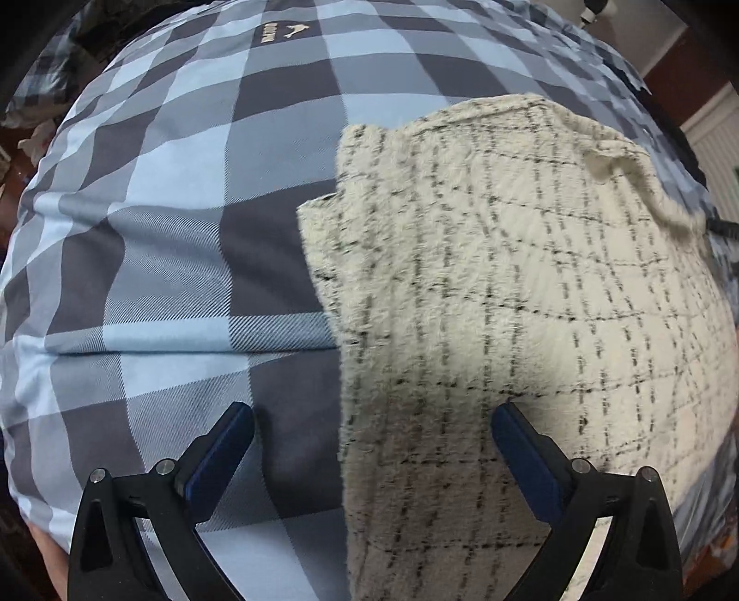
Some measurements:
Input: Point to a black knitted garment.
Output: I'd need a view that shows the black knitted garment, and this one doesn't.
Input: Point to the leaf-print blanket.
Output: I can't spot any leaf-print blanket.
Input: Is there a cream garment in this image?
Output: yes
